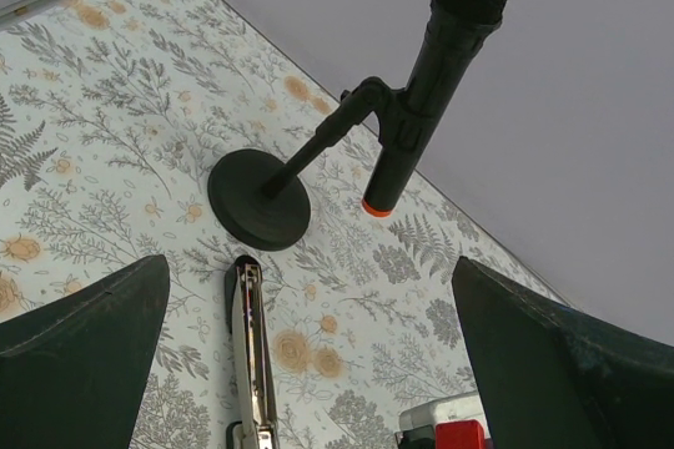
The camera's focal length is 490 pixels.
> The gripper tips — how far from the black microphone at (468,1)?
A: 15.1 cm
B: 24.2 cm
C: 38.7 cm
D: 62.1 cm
B: 24.2 cm
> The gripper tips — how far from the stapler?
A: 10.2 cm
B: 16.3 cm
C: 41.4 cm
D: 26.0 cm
D: 26.0 cm
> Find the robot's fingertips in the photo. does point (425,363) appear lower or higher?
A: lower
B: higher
A: lower
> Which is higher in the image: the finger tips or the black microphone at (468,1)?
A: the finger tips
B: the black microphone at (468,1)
B: the black microphone at (468,1)
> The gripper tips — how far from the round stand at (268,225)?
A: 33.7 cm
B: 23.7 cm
A: 33.7 cm
